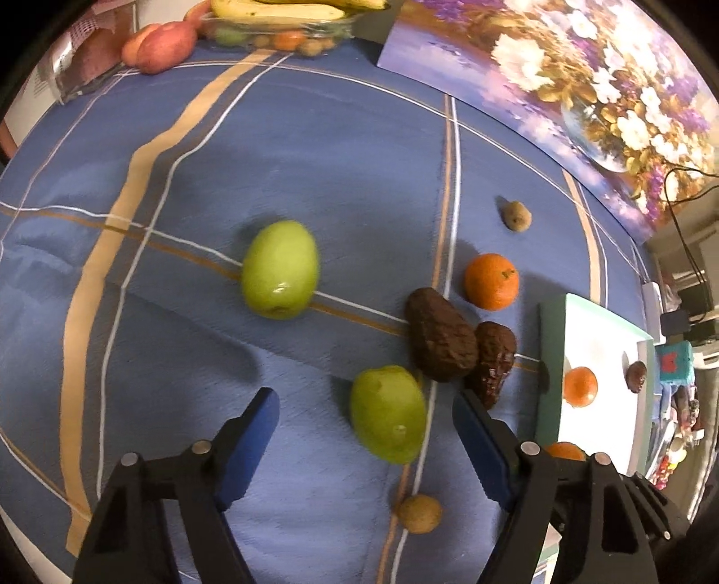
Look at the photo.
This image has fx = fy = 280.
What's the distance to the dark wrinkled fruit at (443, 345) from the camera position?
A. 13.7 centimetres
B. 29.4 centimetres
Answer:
A
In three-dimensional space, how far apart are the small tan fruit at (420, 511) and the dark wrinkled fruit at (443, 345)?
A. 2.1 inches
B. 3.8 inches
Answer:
B
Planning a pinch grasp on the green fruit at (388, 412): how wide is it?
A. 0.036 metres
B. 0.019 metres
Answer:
A
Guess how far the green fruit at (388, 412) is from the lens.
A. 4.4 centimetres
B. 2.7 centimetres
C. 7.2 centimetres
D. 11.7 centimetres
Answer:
D
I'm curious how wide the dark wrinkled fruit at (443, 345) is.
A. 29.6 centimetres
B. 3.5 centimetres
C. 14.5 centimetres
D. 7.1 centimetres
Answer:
B
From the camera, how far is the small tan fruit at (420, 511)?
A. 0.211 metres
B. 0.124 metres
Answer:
B
